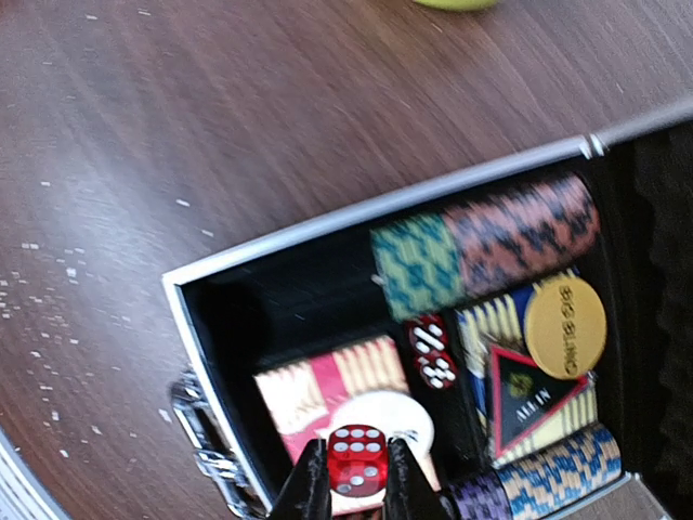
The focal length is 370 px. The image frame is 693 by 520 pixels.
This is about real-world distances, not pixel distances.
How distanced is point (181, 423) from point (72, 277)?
0.111 metres

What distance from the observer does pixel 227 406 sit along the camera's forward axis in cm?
14.5

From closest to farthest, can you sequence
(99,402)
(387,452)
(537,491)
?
(387,452)
(537,491)
(99,402)

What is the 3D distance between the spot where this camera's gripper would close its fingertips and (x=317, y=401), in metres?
0.069

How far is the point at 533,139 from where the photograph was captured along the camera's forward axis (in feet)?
0.577

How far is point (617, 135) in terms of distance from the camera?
0.121 meters

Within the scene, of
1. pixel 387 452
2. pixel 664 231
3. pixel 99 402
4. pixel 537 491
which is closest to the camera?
pixel 387 452

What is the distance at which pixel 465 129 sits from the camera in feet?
0.576

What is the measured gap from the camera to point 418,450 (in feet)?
0.509

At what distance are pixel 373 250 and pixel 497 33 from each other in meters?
0.144

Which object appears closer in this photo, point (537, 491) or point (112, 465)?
point (537, 491)

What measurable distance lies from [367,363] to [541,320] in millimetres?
80

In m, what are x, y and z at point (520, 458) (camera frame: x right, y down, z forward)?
(0.090, 0.108, 0.163)

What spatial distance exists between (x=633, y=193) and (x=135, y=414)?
0.295m

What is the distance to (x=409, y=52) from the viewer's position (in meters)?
0.172

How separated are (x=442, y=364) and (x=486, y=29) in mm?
182

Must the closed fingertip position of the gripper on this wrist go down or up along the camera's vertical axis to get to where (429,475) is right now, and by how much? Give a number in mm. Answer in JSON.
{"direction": "down", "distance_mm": 54}

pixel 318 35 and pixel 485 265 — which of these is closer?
pixel 485 265

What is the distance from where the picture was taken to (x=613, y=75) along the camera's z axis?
0.565 feet

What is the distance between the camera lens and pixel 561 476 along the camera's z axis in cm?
14.7

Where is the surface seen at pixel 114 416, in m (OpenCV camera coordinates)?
(-0.152, 0.102, 0.186)

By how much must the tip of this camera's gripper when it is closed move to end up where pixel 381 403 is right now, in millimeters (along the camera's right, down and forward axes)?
(12, 11, 63)

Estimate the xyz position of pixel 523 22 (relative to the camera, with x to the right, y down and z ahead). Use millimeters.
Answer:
(102, -139, 170)

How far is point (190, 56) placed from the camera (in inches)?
6.77

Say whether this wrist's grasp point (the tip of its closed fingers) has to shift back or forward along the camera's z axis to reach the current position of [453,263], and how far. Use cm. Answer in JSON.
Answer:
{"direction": "forward", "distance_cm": 4.3}

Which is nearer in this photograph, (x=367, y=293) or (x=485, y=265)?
(x=485, y=265)

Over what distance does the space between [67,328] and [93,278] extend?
4.3 centimetres
